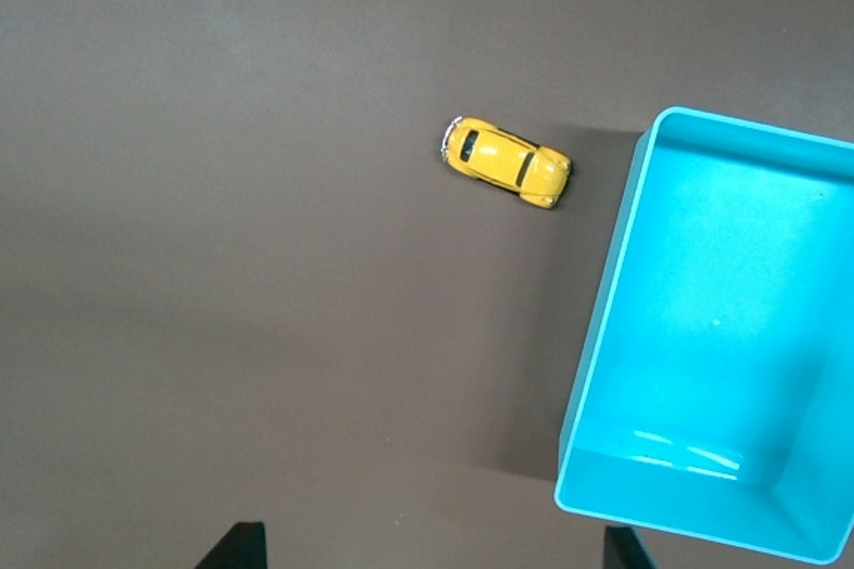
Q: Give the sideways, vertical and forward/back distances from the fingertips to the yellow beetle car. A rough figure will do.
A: 15 mm right / 171 mm up / 331 mm forward
